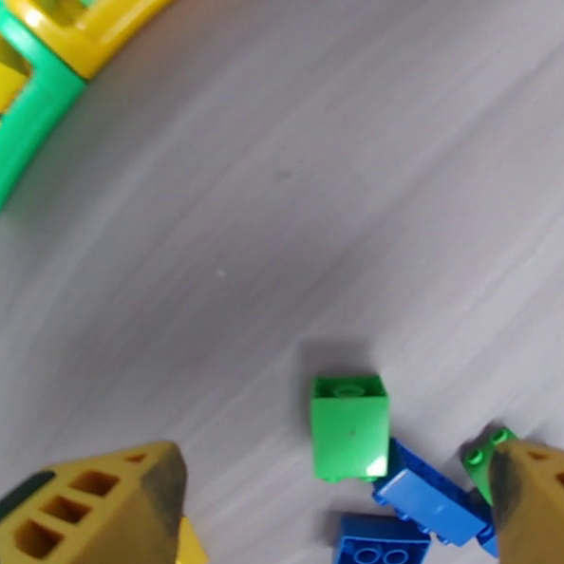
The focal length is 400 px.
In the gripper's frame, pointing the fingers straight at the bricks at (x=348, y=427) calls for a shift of 1 cm right and 4 cm down.
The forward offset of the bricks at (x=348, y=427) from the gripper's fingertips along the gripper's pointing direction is 5 cm.
